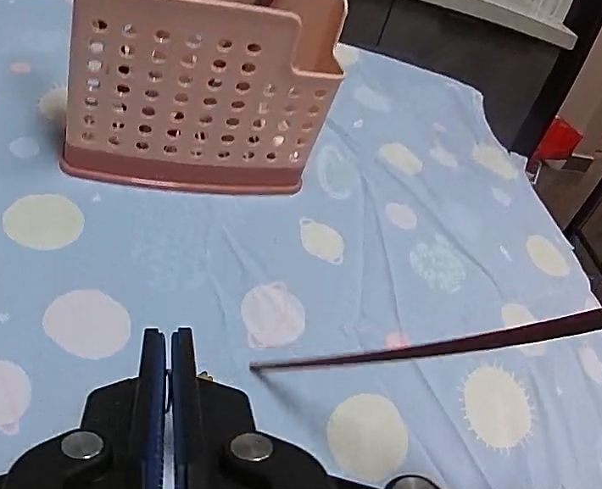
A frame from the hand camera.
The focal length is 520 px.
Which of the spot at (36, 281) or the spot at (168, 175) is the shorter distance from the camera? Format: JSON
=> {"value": "spot at (36, 281)"}
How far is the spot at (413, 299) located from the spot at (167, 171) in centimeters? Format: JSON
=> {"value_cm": 19.9}
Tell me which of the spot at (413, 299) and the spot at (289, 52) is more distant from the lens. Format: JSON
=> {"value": "spot at (413, 299)"}
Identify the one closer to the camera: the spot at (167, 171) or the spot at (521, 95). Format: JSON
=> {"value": "spot at (167, 171)"}
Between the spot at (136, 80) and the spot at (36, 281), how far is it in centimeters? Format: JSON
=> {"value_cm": 13.9}
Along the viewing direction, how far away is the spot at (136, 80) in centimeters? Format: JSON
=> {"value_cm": 30.0}
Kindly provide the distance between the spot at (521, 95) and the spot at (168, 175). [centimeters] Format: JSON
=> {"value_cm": 108.0}
